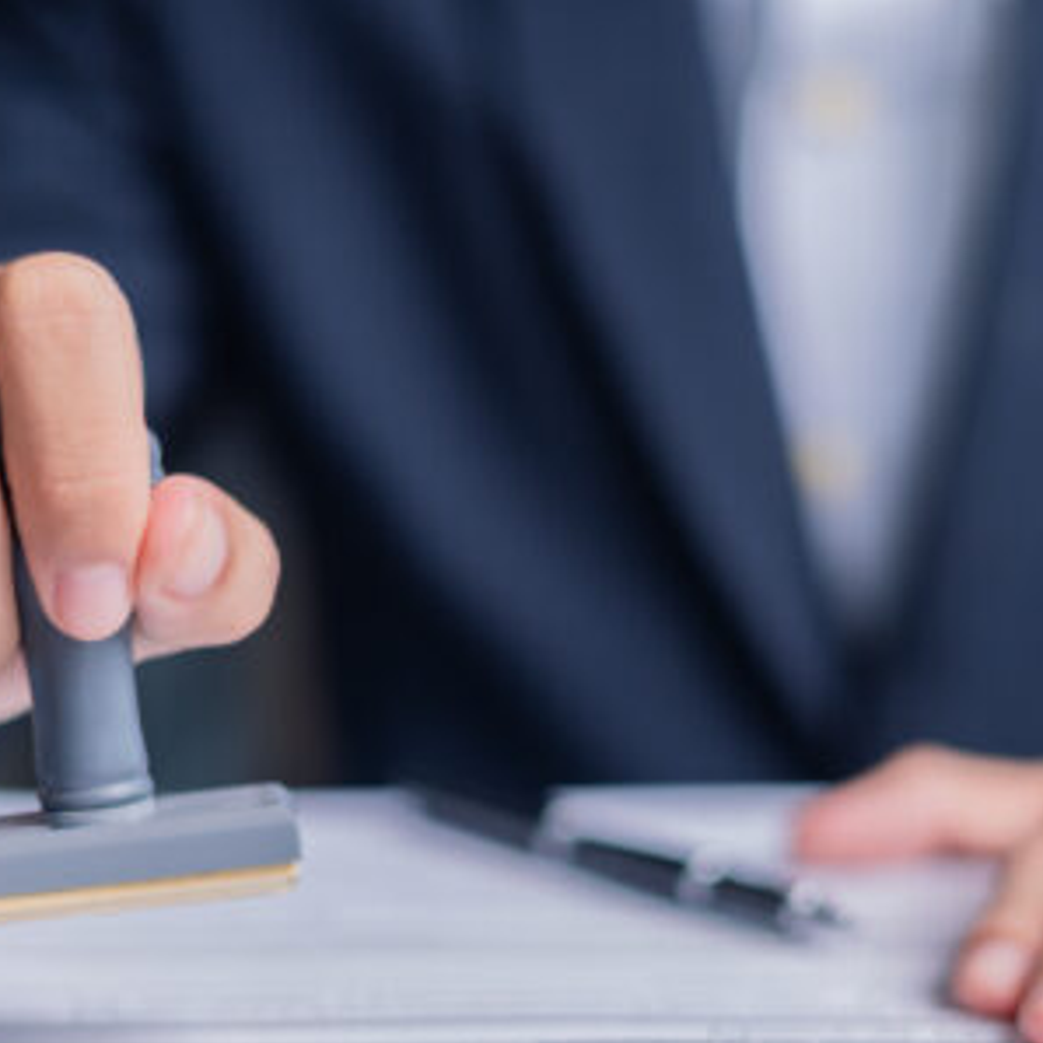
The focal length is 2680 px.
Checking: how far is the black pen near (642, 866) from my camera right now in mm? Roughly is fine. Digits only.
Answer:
478
